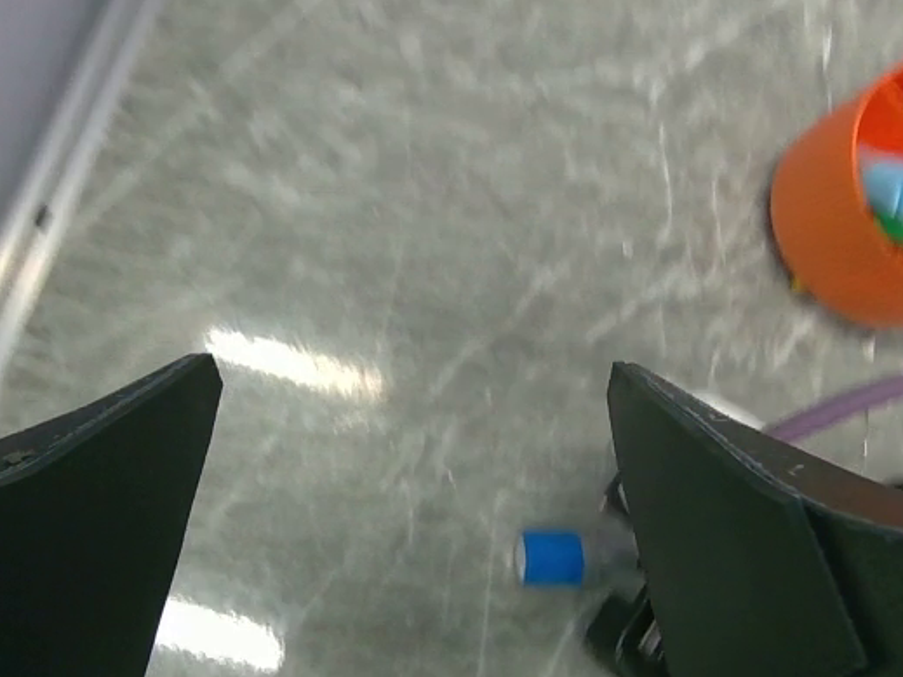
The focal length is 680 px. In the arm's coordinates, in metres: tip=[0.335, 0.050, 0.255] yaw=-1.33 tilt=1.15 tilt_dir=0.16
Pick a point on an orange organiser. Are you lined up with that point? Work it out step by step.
Orange organiser: at (842, 258)
Spot straight below the gripper: (353, 435)
Error right in the picture ≈ 0.266 m
Error up in the picture ≈ 0.101 m
Picture right, in the arm's axes = (cos(yaw), sin(yaw)) = (cos(-1.33), sin(-1.33)) = (0.238, -0.971)
Picture up, in the arm's axes = (-sin(yaw), cos(yaw)) = (0.971, 0.238)
Move = error right × picture right + error up × picture up = 0.266 × (0.238, -0.971) + 0.101 × (0.971, 0.238) = (0.161, -0.234) m
Target = tip + move = (0.335, 0.050) + (0.161, -0.234) = (0.496, -0.184) m
Length of the move = √(0.161² + (-0.234)²) = 0.284 m
Lined up (within 0.02 m)? 0.284 ≥ 0.02, so no
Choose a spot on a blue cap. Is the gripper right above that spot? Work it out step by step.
Blue cap: at (548, 554)
Spot straight below the gripper: (353, 435)
Error right in the picture ≈ 0.106 m
Error up in the picture ≈ -0.061 m
Picture right, in the arm's axes = (cos(yaw), sin(yaw)) = (cos(-1.33), sin(-1.33)) = (0.238, -0.971)
Picture up, in the arm's axes = (-sin(yaw), cos(yaw)) = (0.971, 0.238)
Move = error right × picture right + error up × picture up = 0.106 × (0.238, -0.971) + (-0.061) × (0.971, 0.238) = (-0.034, -0.117) m
Target = tip + move = (0.335, 0.050) + (-0.034, -0.117) = (0.301, -0.067) m
Length of the move = √((-0.034)² + (-0.117)²) = 0.122 m
Lined up (within 0.02 m)? 0.122 ≥ 0.02, so no
